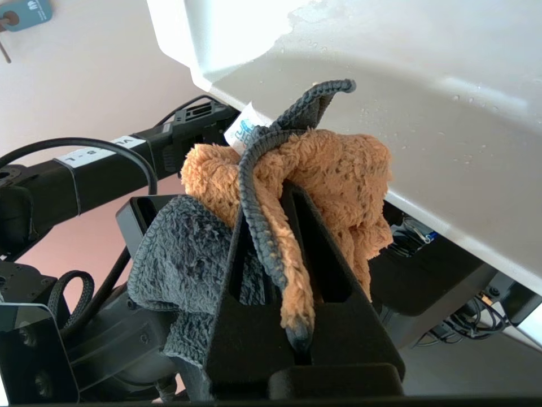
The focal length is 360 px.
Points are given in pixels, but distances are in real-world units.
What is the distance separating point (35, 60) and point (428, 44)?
1300mm

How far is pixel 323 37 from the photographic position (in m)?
0.426

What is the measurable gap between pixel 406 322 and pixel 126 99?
1.416 m

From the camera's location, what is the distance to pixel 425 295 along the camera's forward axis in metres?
0.292

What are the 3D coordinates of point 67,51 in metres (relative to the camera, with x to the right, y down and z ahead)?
(-0.699, -0.523, 1.199)

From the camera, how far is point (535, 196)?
0.282 meters

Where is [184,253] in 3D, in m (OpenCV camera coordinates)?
(-0.033, 0.019, 0.135)

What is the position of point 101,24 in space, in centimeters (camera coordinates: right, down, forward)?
(-57.8, -61.2, 120.0)

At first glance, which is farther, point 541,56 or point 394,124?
point 394,124

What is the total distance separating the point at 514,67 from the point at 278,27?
27.4 centimetres

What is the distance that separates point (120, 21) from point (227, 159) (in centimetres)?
134.7

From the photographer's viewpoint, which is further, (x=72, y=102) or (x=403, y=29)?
(x=72, y=102)

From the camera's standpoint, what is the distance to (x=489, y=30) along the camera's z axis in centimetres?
29.0

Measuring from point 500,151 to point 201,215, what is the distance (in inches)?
10.83

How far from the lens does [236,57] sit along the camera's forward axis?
19.30 inches

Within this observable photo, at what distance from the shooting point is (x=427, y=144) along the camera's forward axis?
331mm

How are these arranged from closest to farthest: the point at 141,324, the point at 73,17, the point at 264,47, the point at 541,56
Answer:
the point at 141,324 → the point at 541,56 → the point at 264,47 → the point at 73,17

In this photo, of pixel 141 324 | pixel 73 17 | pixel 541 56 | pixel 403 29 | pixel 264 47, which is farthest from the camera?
pixel 73 17

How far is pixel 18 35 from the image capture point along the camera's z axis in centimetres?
110.7

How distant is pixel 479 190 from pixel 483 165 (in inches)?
0.93

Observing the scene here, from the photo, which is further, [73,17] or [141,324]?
[73,17]

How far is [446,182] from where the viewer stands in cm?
30.9

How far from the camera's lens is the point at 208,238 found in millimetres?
133
